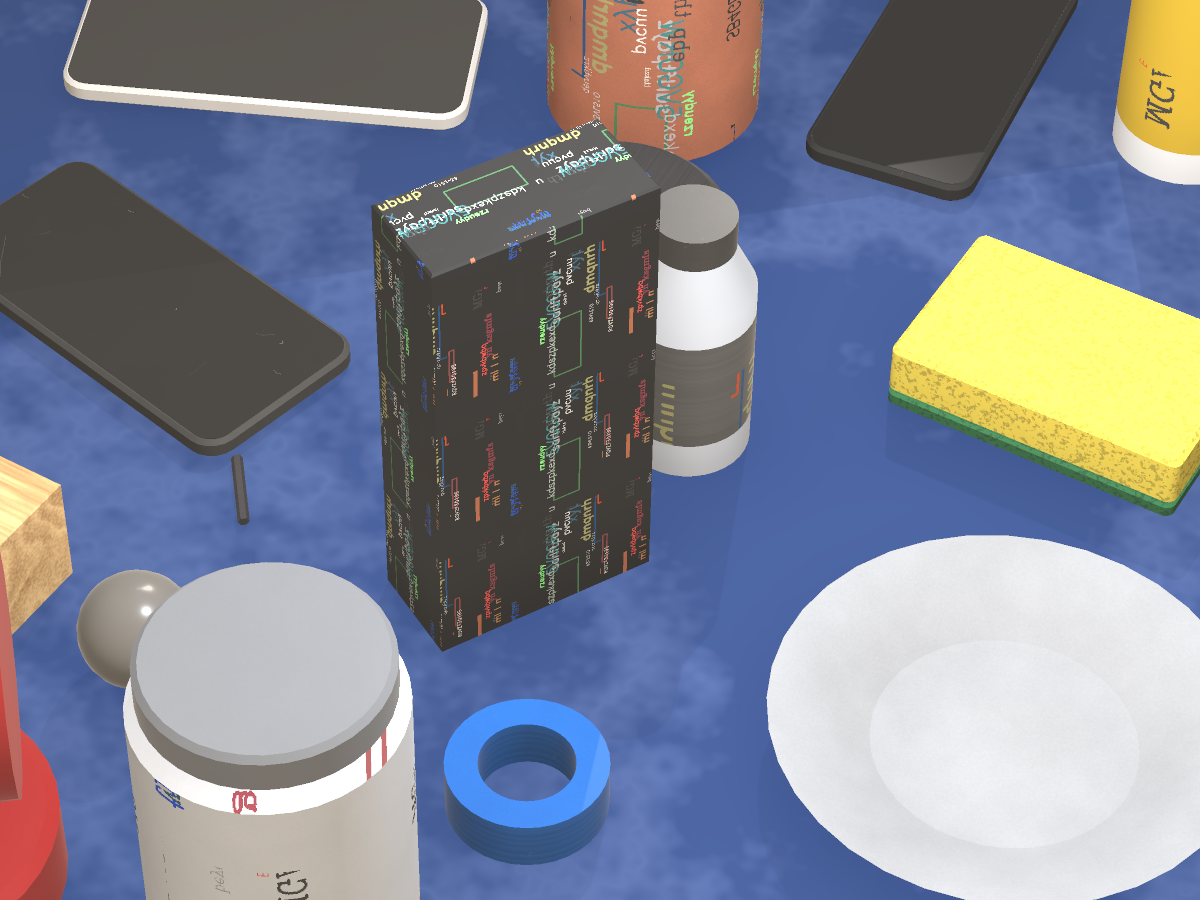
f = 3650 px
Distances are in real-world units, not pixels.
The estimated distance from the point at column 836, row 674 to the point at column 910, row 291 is 0.20 m.
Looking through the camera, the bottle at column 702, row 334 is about 1.24 m away.
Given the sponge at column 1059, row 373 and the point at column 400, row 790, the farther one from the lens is the sponge at column 1059, row 373.
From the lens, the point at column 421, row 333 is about 1.13 m away.
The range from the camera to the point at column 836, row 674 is 1.21 m.
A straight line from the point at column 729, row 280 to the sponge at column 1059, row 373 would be 0.13 m long.
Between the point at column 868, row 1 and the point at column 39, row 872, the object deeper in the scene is the point at column 868, row 1.
